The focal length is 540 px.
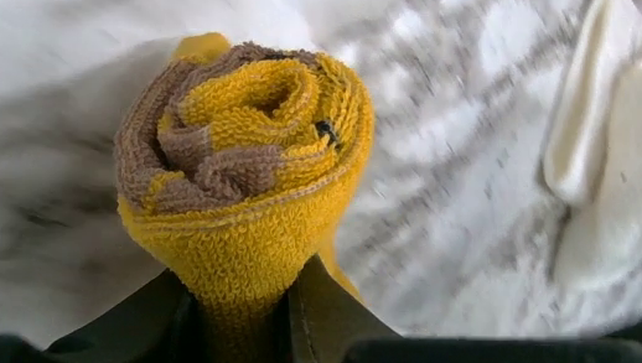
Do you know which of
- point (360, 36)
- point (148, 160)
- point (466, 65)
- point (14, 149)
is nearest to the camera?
point (148, 160)

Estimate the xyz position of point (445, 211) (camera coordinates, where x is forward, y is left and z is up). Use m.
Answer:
(0.286, -0.064, -0.015)

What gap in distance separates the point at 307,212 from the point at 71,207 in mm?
79

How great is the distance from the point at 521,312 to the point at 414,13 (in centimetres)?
24.5

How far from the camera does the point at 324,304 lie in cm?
9.2

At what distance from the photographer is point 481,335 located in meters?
0.349

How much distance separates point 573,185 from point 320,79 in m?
0.304

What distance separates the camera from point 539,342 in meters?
0.035

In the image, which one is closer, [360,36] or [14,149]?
[14,149]

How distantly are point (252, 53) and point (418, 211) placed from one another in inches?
6.71

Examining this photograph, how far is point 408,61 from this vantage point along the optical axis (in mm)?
237

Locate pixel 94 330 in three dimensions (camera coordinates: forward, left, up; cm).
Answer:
(7.7, 3.4, -2.2)

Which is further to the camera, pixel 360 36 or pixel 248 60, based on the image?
pixel 360 36

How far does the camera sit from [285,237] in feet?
0.324

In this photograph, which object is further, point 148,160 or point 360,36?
point 360,36

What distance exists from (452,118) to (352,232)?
0.273 ft

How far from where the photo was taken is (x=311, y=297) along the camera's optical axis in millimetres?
95

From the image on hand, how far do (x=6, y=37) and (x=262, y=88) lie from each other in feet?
0.222

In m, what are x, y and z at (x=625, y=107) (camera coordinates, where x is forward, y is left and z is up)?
(0.377, -0.203, 0.050)

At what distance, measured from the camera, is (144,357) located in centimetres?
6.3

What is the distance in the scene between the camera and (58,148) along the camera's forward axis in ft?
0.450

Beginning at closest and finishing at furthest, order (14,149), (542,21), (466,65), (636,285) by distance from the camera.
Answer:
1. (14,149)
2. (466,65)
3. (542,21)
4. (636,285)

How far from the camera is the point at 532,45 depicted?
0.317m
